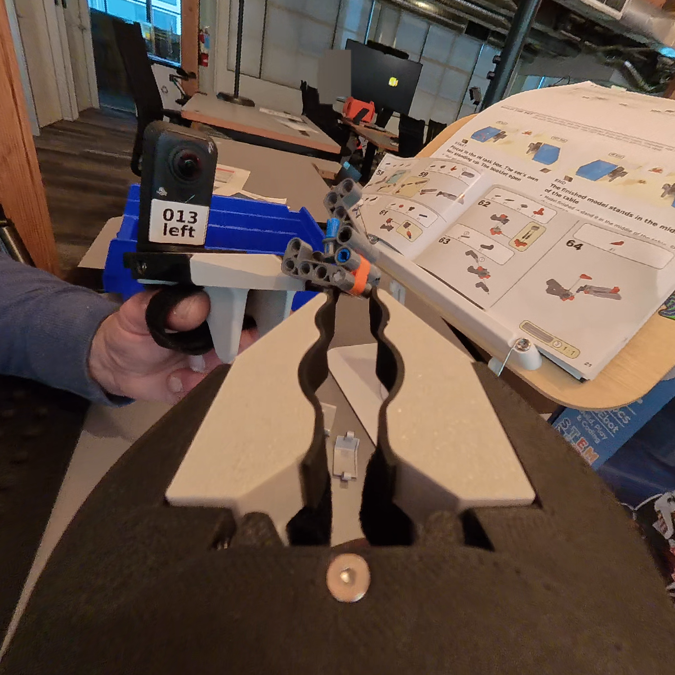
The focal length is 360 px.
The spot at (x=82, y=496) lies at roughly 29.3 cm from the camera.
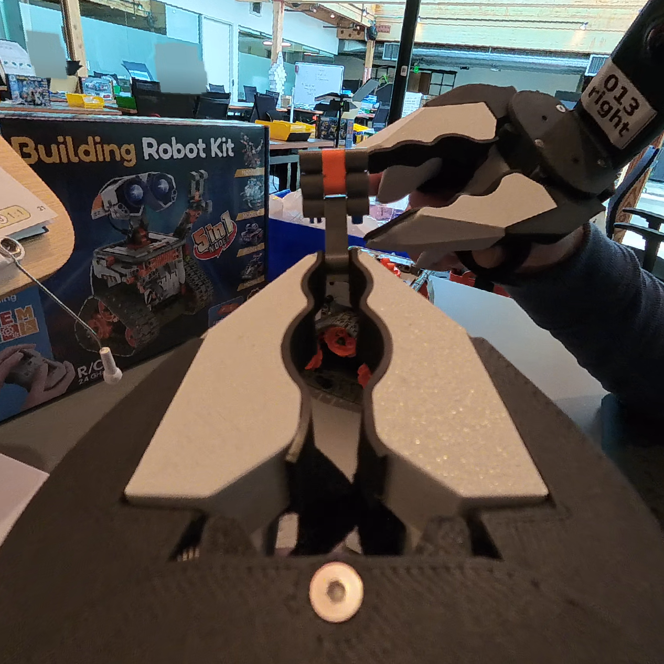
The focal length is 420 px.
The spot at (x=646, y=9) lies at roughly 17.3 cm from the camera.
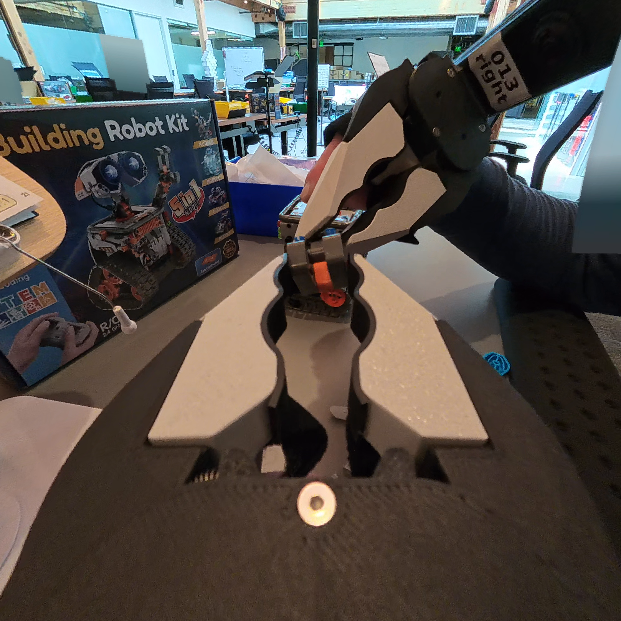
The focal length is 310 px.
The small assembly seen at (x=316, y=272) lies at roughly 13.1 cm from the camera.
